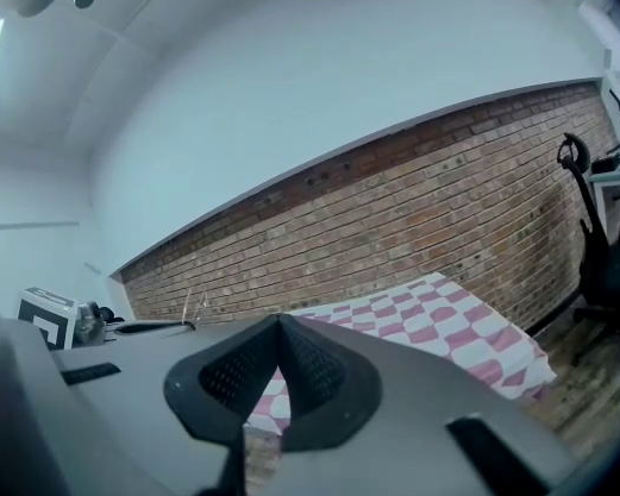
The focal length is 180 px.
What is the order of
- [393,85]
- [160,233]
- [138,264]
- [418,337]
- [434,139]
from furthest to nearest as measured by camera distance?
[138,264]
[160,233]
[434,139]
[393,85]
[418,337]

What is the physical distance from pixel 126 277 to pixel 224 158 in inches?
73.89

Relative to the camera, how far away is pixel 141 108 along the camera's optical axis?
865 mm

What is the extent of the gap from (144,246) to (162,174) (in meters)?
0.582

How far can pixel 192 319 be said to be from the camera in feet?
3.889

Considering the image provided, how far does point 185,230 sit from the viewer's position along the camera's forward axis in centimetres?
96.8

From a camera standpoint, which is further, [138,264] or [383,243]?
[138,264]

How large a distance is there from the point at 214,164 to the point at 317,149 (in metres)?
0.543

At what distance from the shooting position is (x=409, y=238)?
80.1cm

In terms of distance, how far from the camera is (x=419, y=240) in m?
0.795

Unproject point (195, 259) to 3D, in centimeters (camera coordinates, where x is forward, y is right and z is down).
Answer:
(108.5, -77.5, 9.6)

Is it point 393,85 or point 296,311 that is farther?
point 296,311

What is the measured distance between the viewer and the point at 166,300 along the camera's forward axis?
1239 mm

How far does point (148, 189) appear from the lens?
94.1 centimetres

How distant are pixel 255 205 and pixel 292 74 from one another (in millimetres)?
709

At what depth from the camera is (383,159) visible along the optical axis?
766 millimetres

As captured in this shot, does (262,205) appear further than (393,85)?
Yes

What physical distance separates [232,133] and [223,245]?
0.647m

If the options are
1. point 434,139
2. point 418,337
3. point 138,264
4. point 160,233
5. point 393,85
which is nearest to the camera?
point 418,337

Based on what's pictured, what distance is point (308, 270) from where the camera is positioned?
92.3cm

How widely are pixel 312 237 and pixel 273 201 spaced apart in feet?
0.916

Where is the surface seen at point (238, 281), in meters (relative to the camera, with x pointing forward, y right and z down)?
(1.027, -0.424, 0.208)

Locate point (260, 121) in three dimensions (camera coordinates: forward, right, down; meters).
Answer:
(0.714, -0.225, -0.602)
